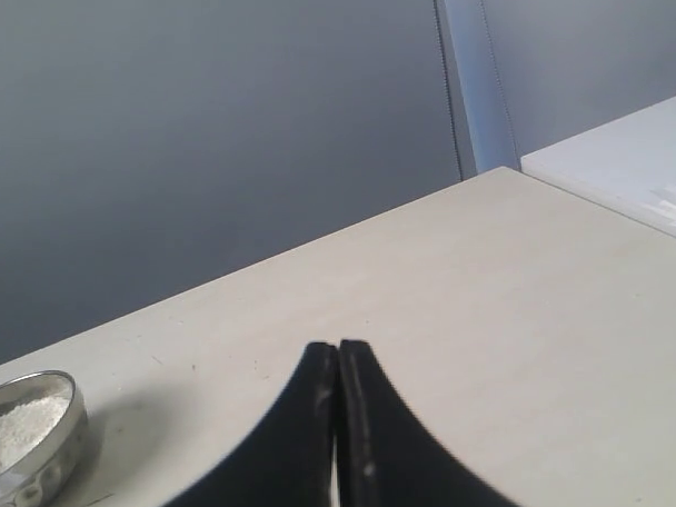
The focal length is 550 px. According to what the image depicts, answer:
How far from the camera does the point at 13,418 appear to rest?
0.48 metres

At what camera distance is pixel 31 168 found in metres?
0.83

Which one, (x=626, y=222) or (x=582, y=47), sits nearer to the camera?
(x=626, y=222)

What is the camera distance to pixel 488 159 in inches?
40.97

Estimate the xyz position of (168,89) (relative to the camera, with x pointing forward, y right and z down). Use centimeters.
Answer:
(84.9, -26.3, -25.5)

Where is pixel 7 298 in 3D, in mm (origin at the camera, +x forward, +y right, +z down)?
(890, -528, 71)

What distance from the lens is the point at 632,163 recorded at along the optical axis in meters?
0.63

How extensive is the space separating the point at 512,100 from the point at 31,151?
2.639 feet

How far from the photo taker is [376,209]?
1030 millimetres

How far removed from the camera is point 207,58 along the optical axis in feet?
2.78

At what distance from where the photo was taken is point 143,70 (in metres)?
0.83

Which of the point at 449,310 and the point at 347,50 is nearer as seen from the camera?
the point at 449,310

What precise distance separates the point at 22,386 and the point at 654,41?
1136 millimetres

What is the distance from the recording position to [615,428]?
33.6 cm

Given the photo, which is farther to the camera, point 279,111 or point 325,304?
point 279,111

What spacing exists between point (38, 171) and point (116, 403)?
0.47 m

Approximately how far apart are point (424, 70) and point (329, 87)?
0.567 feet

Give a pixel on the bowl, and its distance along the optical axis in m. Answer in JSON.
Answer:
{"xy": [38, 446], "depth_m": 0.416}
